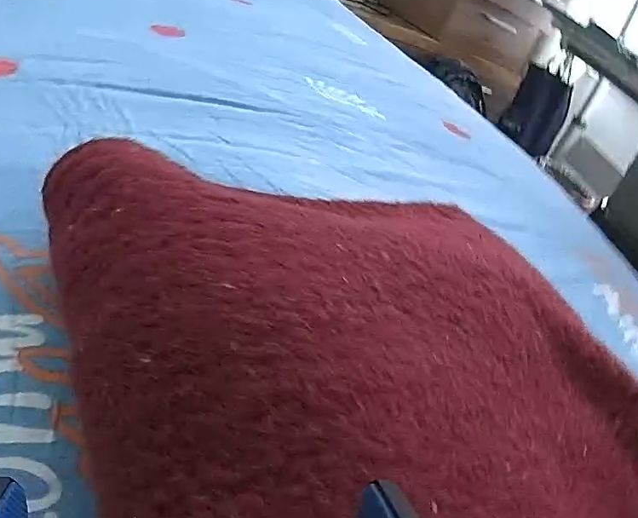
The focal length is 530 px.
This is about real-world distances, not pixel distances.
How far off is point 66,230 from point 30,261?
5.4 centimetres

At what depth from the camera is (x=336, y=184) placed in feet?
1.317

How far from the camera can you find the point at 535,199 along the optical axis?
628mm

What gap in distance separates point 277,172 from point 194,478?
0.289 metres

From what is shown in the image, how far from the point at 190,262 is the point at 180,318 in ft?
0.066

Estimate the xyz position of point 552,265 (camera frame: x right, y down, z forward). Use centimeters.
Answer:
(23.2, -0.2, 48.2)

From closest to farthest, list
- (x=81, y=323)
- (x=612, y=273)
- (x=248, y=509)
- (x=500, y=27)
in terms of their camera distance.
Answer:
(x=248, y=509), (x=81, y=323), (x=612, y=273), (x=500, y=27)

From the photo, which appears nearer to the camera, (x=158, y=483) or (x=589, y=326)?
(x=158, y=483)

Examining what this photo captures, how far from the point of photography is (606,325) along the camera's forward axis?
440 millimetres

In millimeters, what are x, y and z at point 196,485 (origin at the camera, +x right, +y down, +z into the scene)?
(-28, 54, 114)

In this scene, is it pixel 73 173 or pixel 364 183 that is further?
pixel 364 183

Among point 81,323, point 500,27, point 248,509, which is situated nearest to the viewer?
point 248,509

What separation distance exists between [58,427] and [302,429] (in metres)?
0.096

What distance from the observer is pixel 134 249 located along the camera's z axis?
0.159 m

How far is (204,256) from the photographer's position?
0.157 metres

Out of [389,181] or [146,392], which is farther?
[389,181]

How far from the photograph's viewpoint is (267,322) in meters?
0.143

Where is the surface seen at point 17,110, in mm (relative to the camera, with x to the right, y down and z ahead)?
(-210, -117, 326)

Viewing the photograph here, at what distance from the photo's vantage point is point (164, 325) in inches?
5.51

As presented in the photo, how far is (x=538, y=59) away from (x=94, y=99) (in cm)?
178.7

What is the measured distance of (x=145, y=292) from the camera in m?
0.148

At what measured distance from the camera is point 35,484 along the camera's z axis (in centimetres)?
14.1
